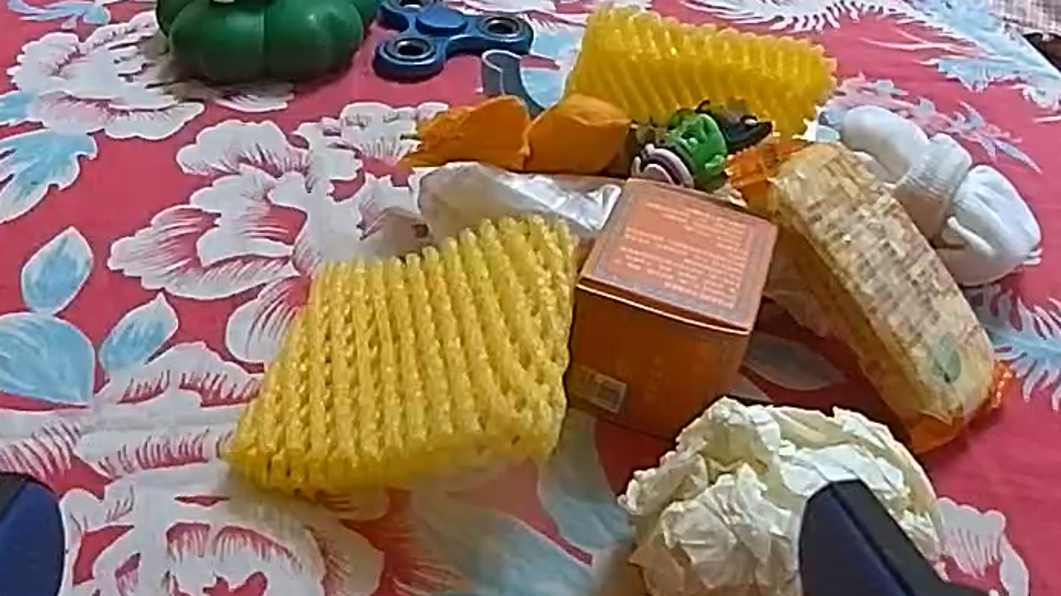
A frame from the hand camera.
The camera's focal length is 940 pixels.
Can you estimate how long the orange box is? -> 6.3 cm
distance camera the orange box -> 22.3 cm
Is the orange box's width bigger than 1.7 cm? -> yes
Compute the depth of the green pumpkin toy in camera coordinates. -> 36.8 cm
